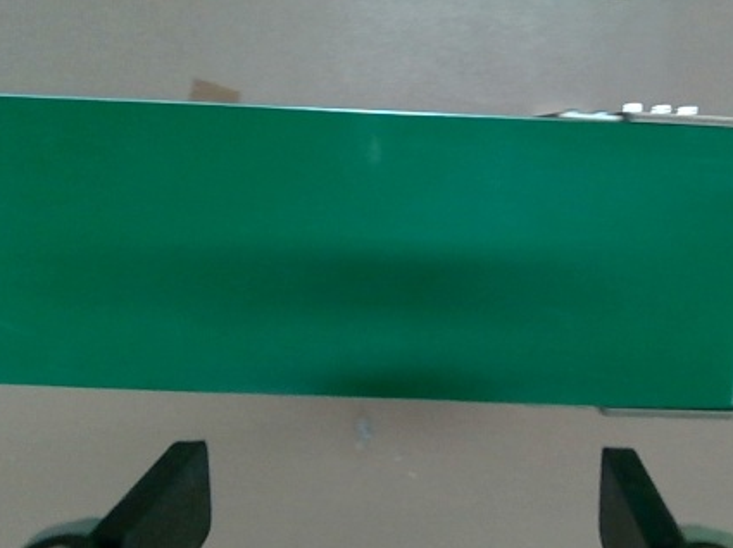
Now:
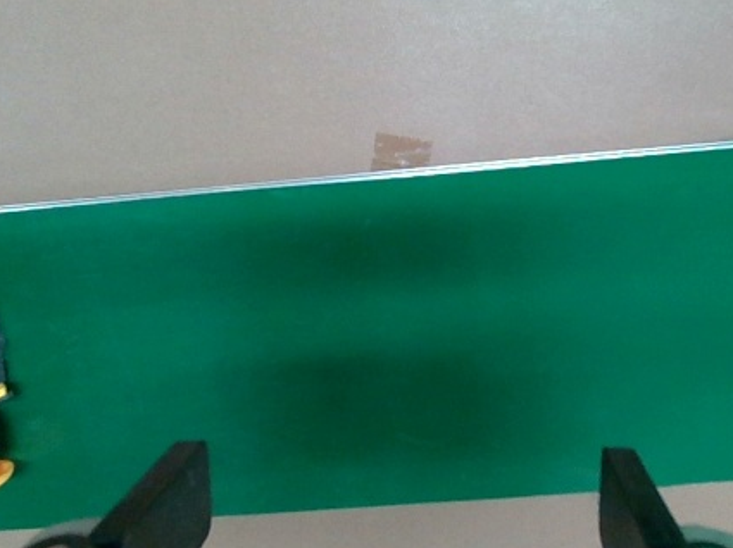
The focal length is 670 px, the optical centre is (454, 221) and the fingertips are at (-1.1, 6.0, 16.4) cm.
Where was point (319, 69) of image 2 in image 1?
[149, 15]
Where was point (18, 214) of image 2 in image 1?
out of view
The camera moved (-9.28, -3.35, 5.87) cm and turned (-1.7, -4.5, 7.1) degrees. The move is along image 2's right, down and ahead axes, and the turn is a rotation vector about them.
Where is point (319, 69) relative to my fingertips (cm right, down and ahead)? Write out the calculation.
Same point in image 1: (149, 15)
Lens distortion: small
Corrected for the turn = (149, 15) rotated by (1.7, 4.5, -7.1) degrees = (185, 36)
Parallax in x = 185 - 319 = -134 px
Pixels from centre = 185 - 454 = -269 px
Depth = (focal length · move right - pixels from centre · move ahead) / parallax = (670 · (-9.28) - (-269) · 5.87) / (-134) = (-6217.6 - (-1579.03)) / (-134) = -4638.57 / (-134) = 34.6 cm
Right of the camera = (x - centre x) · depth / focal length = (319 - 454) · 34.6 / 670 = -7.0 cm
Down from the camera = (y - centre y) · depth / focal length = (69 - 221) · 34.6 / 670 = -7.8 cm
Offset = (right, down, depth) - fingertips = (-7.0, -7.8, 34.6) - (-1.1, 6.0, 16.4) = (-5.9, -13.8, 18.2) cm
Is that point where the fingertips would close? no
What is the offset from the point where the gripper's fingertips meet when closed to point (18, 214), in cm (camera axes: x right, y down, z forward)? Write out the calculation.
Same point in image 1: out of view, so can't triangulate
Estimated depth ≈ 28.3 cm
Right of the camera ≈ -18.7 cm
Down from the camera ≈ -0.3 cm
Offset = (right, down, depth) - fingertips = (-18.7, -0.3, 28.3) - (-1.1, 6.0, 16.4) = (-17.6, -6.3, 11.9) cm
Is that point where the fingertips would close? no
